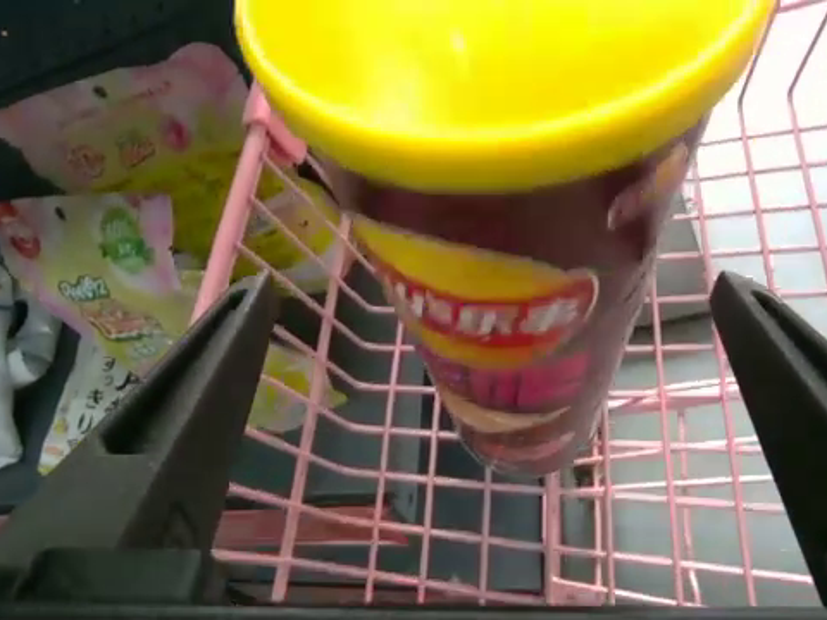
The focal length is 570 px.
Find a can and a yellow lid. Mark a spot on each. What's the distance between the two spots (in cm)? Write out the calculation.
Can: pixel (502, 117), depth ~ 6.2 cm
Yellow lid: pixel (459, 95), depth ~ 6.4 cm
Difference across the image ~ 0.6 cm
Depth difference = 6.4 - 6.2 = 0.2 cm
Total distance = sqrt(difference across the image**2 + depth difference**2) = sqrt(0.6**2 + 0.2**2) = 0.6 cm
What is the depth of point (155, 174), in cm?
34.7
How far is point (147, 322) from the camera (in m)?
0.309
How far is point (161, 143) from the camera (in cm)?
33.3
